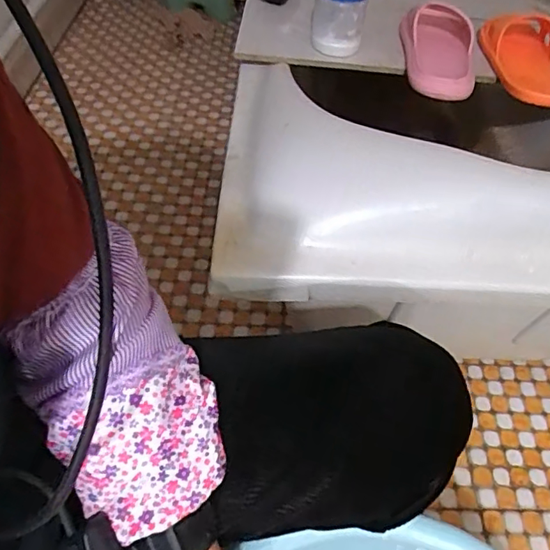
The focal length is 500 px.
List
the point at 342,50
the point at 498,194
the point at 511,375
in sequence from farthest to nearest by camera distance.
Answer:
the point at 511,375, the point at 342,50, the point at 498,194

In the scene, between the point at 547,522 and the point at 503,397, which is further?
the point at 503,397

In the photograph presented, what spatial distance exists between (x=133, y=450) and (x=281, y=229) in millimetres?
257

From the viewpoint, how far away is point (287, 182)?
21.51 inches

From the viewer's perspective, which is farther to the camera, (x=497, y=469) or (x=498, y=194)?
(x=497, y=469)

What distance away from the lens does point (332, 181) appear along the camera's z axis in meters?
0.535

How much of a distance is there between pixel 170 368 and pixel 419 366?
19.2cm

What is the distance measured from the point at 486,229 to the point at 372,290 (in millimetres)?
130

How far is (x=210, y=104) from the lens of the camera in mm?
413

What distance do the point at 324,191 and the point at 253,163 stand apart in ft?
0.330

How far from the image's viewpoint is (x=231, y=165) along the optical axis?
0.584 meters

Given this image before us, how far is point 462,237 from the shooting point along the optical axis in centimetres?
49.2

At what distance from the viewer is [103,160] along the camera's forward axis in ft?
1.162

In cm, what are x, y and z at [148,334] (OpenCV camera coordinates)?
(-8.2, 3.8, 33.8)

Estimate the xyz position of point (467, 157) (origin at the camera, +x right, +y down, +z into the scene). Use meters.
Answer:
(0.200, -0.122, 0.504)

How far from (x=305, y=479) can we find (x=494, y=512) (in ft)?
1.808

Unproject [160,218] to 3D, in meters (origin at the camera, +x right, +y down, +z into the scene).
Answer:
(-0.072, -0.037, 0.323)

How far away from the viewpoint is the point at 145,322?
33.8 cm

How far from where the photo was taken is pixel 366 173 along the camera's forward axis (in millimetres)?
528

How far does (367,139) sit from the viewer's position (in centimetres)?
54.6

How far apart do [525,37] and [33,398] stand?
846mm

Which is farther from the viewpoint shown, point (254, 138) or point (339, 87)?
point (339, 87)

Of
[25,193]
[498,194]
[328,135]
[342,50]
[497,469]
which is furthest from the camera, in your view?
[497,469]
